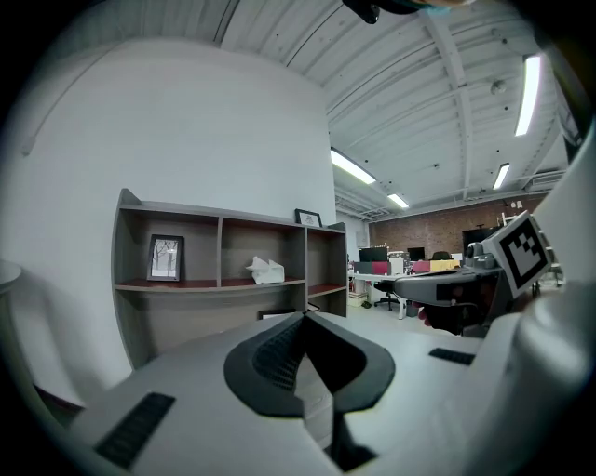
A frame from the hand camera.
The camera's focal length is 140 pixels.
[request] Identify the one closer to the camera: pixel (348, 212) or pixel (219, 266). Return JSON.
[reply] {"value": "pixel (219, 266)"}
[request] How far is pixel (319, 114) located from pixel (350, 123)? I need it in feet. Roughly is fine. Return JSON.
[reply] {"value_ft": 3}
[request] Check whether the distance from the camera to the pack at (266, 271) exceeds 0.9 feet. Return JSON.
[reply] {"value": true}
[request] What's farther from the viewpoint: pixel (391, 218) or pixel (364, 137)? Return JSON.
[reply] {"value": "pixel (391, 218)"}
[request] I'd like to know which is nearer the camera: pixel (319, 114) or pixel (383, 152). Return JSON.
[reply] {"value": "pixel (319, 114)"}
[request] depth from camera for pixel (350, 123)
I need it in feet. Roughly is fine. Return JSON.
[reply] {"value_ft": 5}
